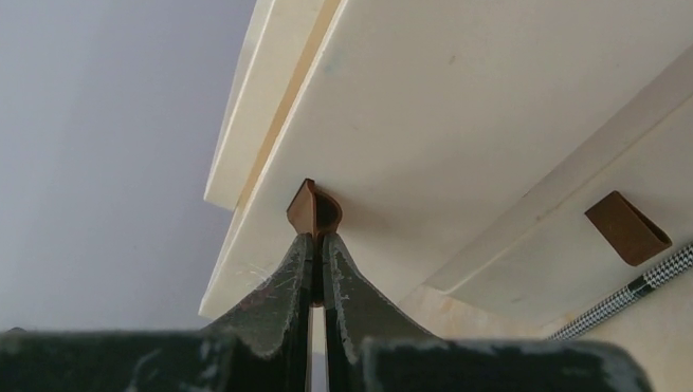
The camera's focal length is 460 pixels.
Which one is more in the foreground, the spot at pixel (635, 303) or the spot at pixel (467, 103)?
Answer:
The closer one is the spot at pixel (467, 103).
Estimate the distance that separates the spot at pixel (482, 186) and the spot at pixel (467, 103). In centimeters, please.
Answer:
Roughly 3.4 cm.
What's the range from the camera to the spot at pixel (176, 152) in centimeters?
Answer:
56.0 cm from the camera.
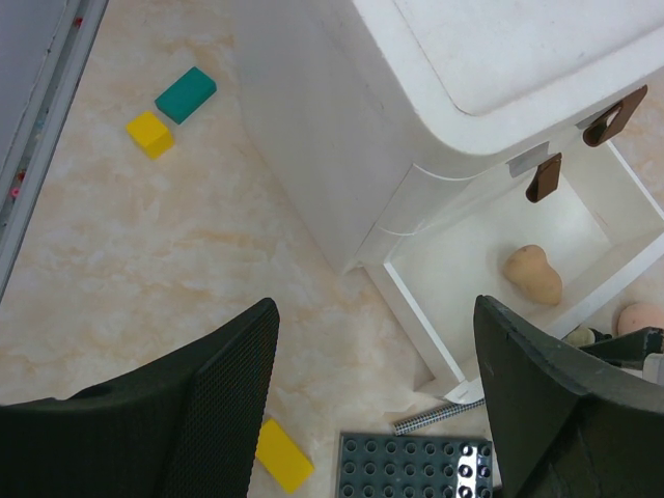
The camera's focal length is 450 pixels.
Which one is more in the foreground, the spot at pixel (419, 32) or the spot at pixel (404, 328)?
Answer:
The closer one is the spot at pixel (419, 32).
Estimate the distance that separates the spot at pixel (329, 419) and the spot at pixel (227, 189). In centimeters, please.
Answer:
Roughly 21.3 cm.
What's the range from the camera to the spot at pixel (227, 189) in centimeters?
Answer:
40.3 cm from the camera.
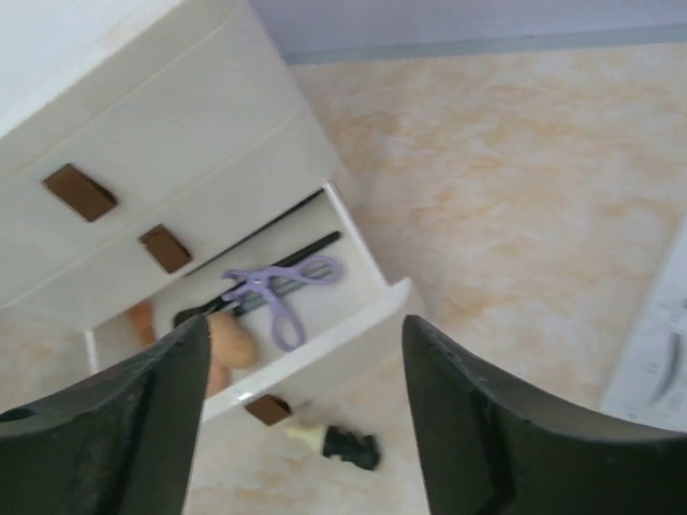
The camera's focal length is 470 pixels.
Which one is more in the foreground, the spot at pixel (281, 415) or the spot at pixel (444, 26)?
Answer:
The closer one is the spot at pixel (281, 415).
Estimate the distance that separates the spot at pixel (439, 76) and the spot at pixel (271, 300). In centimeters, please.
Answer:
Roughly 27.1 cm.
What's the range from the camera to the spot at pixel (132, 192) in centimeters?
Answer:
27.5 cm from the camera.
